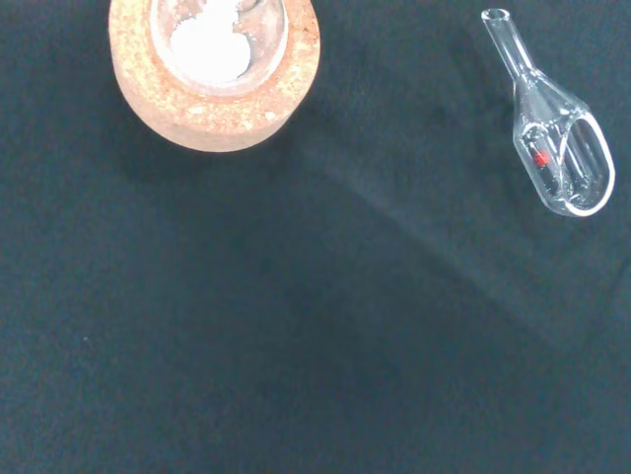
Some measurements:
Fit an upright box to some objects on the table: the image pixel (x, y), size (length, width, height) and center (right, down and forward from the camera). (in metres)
clear glass scoop: [565, 153]; [0.106, 0.032, 0.028]; [0.108, -0.059, 0.286] m

